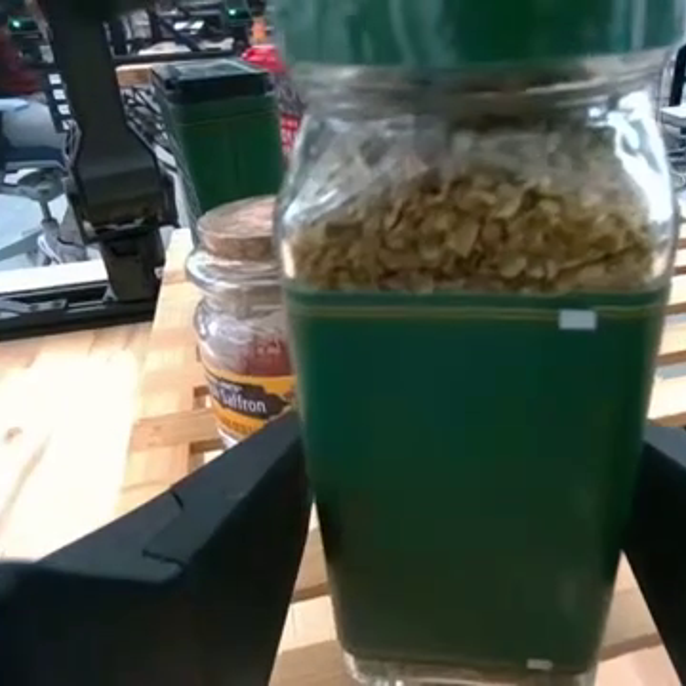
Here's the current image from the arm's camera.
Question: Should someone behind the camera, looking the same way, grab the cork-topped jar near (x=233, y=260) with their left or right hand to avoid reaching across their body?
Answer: left

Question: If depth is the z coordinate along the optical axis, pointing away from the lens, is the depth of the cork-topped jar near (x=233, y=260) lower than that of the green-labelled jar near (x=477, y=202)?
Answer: no

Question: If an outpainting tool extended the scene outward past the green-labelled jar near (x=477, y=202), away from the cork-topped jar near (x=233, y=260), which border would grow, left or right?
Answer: right

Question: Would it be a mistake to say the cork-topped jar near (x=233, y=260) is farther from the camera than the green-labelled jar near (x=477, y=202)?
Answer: no

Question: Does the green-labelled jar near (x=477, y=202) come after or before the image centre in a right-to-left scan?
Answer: before

